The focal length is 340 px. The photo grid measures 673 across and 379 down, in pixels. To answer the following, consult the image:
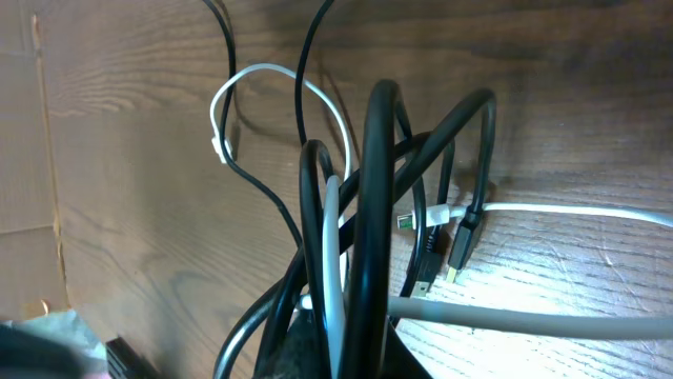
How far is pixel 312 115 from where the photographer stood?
236 mm

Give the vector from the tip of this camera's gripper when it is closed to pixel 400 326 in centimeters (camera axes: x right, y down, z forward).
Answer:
(4.1, 5.0, 11.3)

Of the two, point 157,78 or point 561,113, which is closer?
point 561,113

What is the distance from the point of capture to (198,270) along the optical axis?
1.206 feet

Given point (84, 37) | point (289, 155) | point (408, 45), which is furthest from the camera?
point (84, 37)

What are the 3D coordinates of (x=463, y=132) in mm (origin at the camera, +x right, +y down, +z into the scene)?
(65, -28, 171)

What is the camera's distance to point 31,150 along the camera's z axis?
74.2cm

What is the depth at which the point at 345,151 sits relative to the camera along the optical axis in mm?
221

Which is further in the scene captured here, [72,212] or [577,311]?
[72,212]

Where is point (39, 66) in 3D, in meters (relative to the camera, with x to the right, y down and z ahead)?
(-0.641, -0.264, 0.737)

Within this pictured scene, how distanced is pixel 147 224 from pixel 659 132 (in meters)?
0.489

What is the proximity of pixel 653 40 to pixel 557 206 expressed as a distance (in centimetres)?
6.9

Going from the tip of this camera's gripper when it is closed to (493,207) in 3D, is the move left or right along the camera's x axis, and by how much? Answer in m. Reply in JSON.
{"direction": "right", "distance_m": 0.078}

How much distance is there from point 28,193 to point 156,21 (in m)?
0.641

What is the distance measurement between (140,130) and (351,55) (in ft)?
1.108

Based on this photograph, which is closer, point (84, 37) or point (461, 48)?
point (461, 48)

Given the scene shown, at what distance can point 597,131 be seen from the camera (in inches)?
5.37

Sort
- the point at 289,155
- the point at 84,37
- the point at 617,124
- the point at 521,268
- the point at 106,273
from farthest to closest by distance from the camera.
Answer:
1. the point at 106,273
2. the point at 84,37
3. the point at 289,155
4. the point at 521,268
5. the point at 617,124

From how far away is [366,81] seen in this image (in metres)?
0.205

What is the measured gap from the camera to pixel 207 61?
31.4 centimetres

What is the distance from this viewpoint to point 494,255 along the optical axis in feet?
0.550

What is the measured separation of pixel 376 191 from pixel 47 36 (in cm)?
89.9

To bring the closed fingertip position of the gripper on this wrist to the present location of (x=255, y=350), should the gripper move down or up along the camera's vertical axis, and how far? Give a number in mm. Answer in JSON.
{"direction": "down", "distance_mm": 114}

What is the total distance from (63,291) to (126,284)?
448 mm

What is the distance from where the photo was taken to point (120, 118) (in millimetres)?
468

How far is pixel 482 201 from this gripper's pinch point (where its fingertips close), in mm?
104

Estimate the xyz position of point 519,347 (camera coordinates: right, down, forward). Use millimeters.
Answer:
(91, 78, 164)
